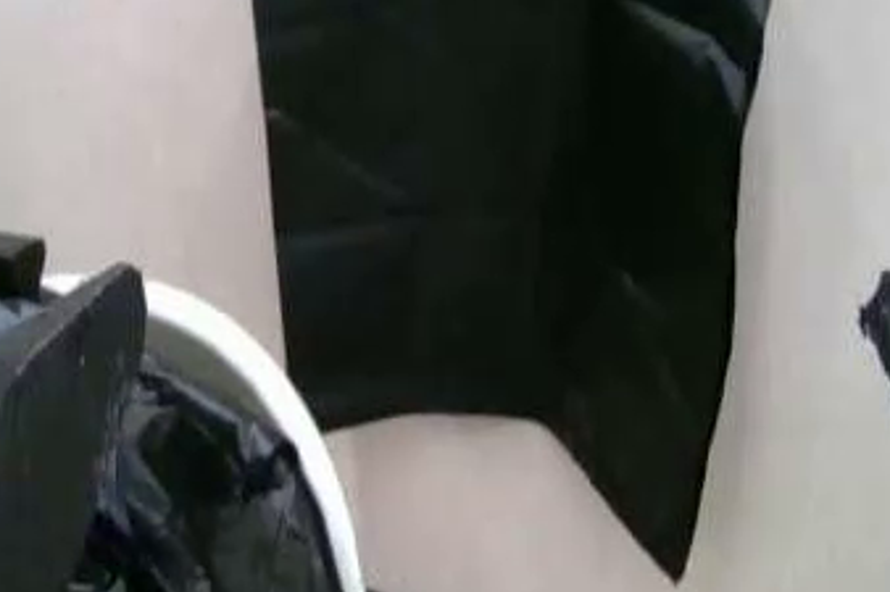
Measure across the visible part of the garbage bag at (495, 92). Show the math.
Real span ≈ 25.5 cm
Edges: (262, 66), (744, 120)
Span in the image = √((744 − 262)² + (120 − 66)²) = 485 px
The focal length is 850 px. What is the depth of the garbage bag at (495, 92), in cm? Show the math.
Depth = focal length × real span / span in the image = 850 × 25.5 / 485 = 44.7 cm
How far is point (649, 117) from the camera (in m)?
0.424
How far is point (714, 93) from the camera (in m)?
0.383
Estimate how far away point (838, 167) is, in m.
0.438
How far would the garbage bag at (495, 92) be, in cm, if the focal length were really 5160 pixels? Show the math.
Depth = focal length × real span / span in the image = 5160 × 25.5 / 485 = 271.3 cm
